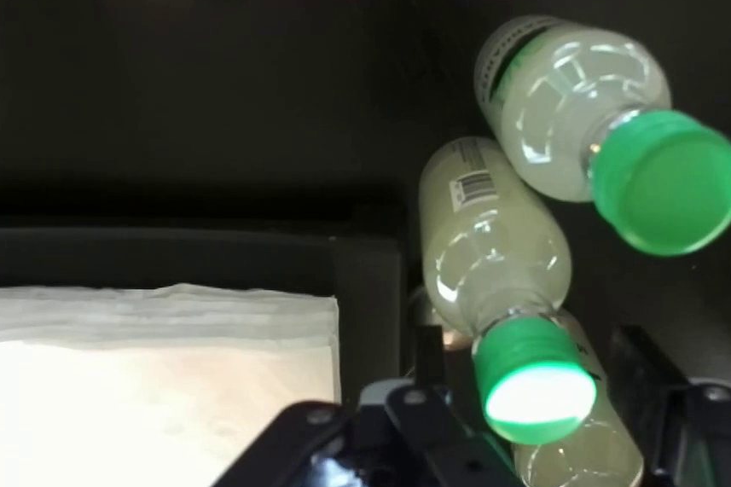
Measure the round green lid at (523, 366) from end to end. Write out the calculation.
Real span ≈ 3.0 cm
Opposite edges: (501, 322), (559, 438)
Apparent span = sqrt((559 - 501)^2 + (438 - 322)^2) = 130 px
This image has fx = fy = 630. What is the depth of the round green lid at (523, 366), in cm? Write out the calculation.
Distance = focal length * real span / apparent span = 630 * 3.0 / 130 = 14.5 cm
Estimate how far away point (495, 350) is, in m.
0.145
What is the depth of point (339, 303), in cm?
26.2
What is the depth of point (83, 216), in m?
0.266
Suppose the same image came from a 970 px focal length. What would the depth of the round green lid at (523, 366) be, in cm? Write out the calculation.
Distance = focal length * real span / apparent span = 970 * 3.0 / 130 = 22.4 cm
